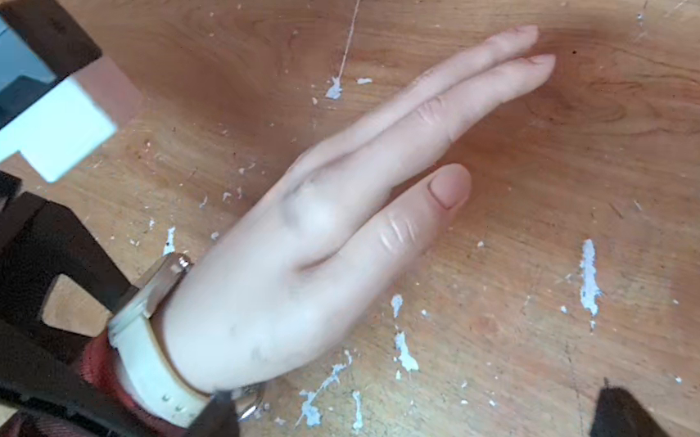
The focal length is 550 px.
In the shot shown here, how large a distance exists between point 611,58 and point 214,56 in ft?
0.89

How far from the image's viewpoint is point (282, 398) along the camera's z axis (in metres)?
0.30

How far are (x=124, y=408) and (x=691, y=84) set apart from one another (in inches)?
9.78

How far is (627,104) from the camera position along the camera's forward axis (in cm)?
23.2

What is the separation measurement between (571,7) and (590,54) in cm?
2.8

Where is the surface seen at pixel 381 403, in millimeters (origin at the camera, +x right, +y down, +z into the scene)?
(16, 76, 271)

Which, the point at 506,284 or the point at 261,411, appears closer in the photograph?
the point at 506,284

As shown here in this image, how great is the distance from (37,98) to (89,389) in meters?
0.09

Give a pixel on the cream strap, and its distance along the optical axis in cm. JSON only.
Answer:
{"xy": [151, 369], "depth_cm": 21.4}

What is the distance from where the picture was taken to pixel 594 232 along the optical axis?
231 mm

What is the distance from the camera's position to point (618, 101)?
9.22 inches

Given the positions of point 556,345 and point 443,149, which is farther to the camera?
point 556,345

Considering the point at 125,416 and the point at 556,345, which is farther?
the point at 556,345

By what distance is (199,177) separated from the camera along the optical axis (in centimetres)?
37.4

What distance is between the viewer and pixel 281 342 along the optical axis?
0.20 m

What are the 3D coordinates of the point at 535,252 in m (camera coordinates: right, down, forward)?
(0.083, 0.013, 0.244)

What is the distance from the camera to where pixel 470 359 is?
251 mm

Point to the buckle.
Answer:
(246, 403)

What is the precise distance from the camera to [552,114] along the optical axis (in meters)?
0.25
